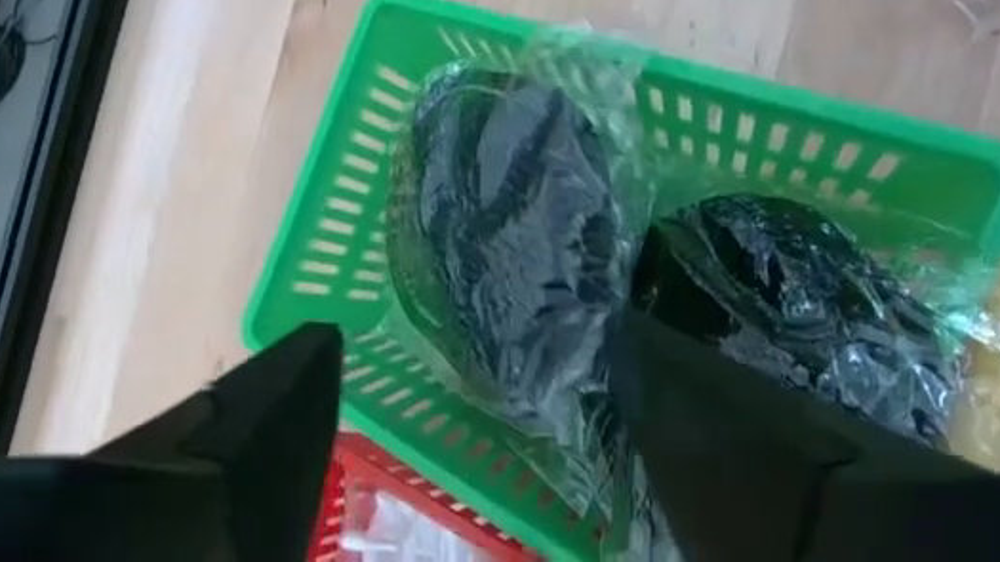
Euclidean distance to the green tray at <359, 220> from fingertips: 3.8 in.
